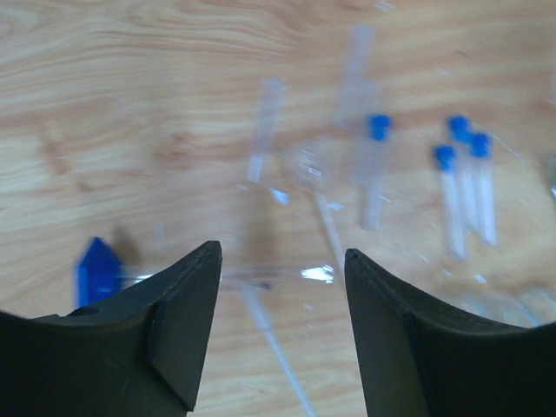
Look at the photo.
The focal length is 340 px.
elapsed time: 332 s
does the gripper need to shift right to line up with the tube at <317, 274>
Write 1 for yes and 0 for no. 1
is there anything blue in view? Yes, several blue parts.
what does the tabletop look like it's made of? Wood or wood-look laminate.
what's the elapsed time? The elapsed time is 332 s.
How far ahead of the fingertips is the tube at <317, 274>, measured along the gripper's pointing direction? 47 millimetres
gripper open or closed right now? The gripper is open.
